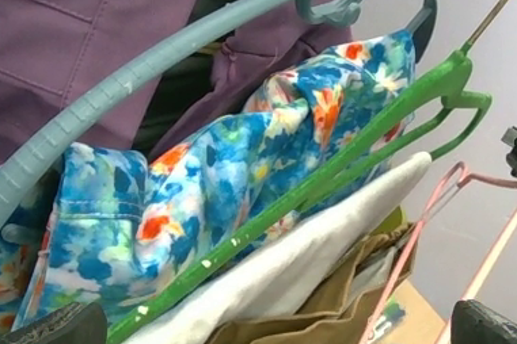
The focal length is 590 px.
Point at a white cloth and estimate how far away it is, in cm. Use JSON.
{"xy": [243, 297], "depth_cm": 29.0}
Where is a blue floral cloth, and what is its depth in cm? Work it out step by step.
Pixel: (143, 216)
Endpoints: (90, 147), (156, 293)
Size in the image = sqrt((156 - 90)^2 + (293 - 147)^2) = 160 px
Actual size: about 6.2 cm
Depth = focal length * actual size / size in the image = 590 * 6.2 / 160 = 22.9 cm
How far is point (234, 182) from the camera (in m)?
0.292
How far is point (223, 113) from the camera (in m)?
0.352
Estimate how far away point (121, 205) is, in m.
0.210
